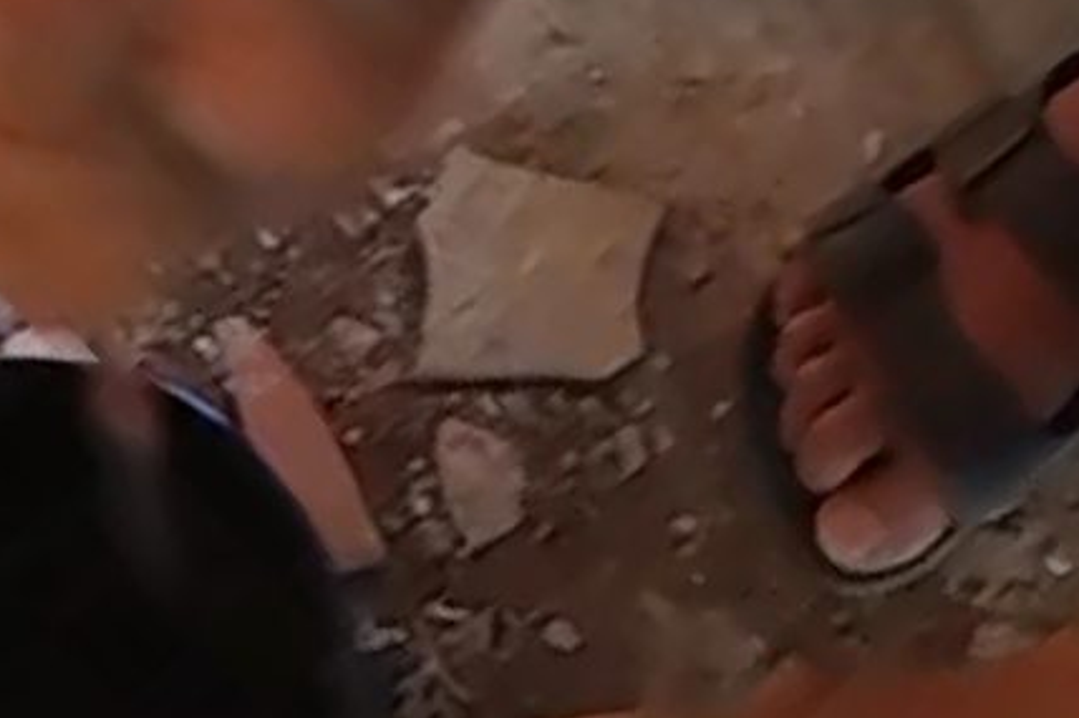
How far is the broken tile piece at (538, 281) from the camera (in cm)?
62.2
